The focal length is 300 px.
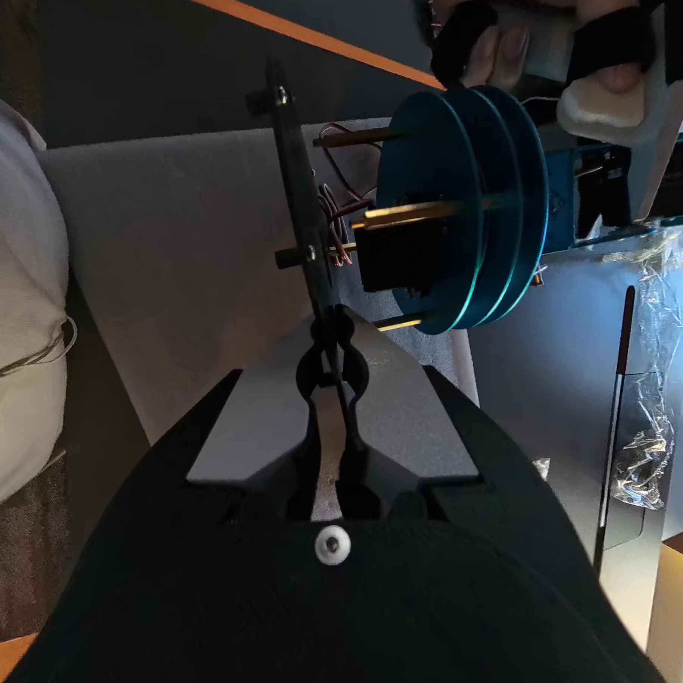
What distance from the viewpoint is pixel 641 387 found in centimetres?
42.3

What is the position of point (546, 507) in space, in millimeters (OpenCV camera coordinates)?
(40, 33, 60)

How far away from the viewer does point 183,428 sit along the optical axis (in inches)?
2.98

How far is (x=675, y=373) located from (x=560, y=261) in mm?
308

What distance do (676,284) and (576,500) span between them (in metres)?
0.323

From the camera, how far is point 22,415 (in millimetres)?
164

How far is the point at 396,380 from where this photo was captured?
91 mm

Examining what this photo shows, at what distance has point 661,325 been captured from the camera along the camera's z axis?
0.414 m

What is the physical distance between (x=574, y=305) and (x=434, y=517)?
15.72 inches

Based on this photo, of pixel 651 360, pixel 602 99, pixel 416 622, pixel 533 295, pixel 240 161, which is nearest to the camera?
pixel 416 622

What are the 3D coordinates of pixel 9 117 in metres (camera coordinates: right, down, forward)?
(-0.177, -0.120, 0.155)

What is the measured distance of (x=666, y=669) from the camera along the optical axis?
2574mm

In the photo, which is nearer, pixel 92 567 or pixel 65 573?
pixel 92 567

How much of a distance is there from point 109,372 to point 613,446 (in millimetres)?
583

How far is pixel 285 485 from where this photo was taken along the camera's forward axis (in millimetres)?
71

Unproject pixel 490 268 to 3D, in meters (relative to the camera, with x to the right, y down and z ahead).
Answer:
(0.062, -0.031, 0.126)

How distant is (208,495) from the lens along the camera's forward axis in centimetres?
6.2

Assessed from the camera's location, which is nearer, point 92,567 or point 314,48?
point 92,567

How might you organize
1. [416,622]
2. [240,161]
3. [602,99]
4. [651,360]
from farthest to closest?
[651,360] > [240,161] > [602,99] > [416,622]

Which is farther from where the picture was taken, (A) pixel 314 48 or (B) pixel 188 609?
(A) pixel 314 48

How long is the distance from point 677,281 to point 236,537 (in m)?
0.609

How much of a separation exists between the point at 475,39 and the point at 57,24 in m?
0.237

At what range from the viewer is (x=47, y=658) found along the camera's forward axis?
42mm
